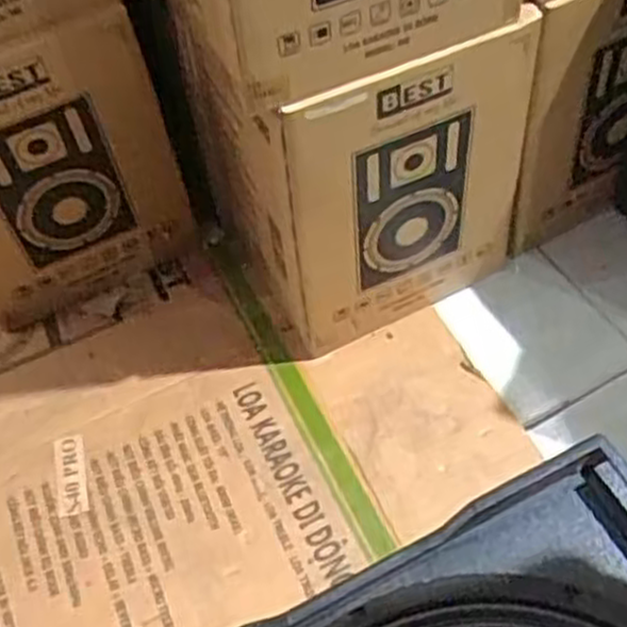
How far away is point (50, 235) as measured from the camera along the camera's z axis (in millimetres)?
1425

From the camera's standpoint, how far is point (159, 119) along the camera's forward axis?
1408 millimetres

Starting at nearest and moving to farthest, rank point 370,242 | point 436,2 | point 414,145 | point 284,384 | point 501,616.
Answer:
point 501,616 < point 436,2 < point 414,145 < point 370,242 < point 284,384

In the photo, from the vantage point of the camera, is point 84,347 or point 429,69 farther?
point 84,347

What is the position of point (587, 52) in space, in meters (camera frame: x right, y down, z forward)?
(0.402, -0.383, 1.197)

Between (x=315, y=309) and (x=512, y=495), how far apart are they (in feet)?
2.190

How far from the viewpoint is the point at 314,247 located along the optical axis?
124.0 centimetres

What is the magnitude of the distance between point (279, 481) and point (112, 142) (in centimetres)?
60.6

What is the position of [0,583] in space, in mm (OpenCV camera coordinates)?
(-459, 396, 1267)

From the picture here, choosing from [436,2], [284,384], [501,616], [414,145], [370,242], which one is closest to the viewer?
[501,616]

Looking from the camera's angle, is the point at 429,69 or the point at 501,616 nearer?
the point at 501,616

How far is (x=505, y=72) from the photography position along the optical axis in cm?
113.2

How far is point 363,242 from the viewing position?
1.264 m

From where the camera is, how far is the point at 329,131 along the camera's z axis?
1062 millimetres

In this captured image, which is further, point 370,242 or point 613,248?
point 613,248

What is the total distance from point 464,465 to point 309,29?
0.695 m

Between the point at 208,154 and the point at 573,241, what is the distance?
2.257 feet

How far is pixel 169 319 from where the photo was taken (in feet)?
4.887

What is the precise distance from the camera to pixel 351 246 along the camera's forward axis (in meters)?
1.258

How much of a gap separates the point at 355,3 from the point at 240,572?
31.78 inches

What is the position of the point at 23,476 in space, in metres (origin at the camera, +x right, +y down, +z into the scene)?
(-0.459, 0.257, 1.358)

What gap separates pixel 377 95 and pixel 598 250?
0.671m

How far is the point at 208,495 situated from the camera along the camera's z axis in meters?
1.310
